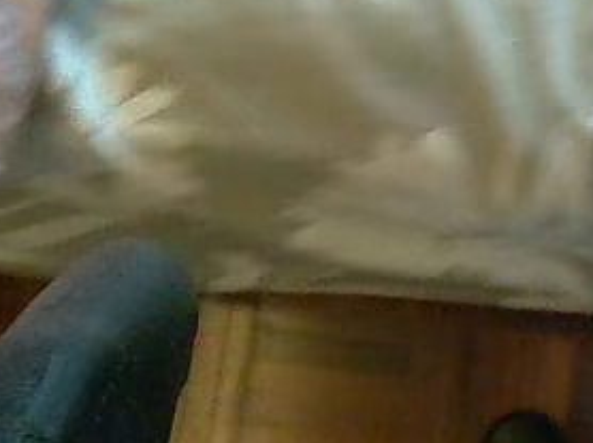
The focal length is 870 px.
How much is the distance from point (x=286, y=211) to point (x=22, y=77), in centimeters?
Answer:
10.2 cm
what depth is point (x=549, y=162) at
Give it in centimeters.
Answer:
26.4 cm
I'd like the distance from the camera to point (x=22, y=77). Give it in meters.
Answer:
0.274 m
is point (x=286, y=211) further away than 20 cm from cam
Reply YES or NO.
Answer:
YES
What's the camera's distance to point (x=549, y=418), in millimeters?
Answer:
646 mm
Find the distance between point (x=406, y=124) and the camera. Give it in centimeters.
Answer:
27.0 cm
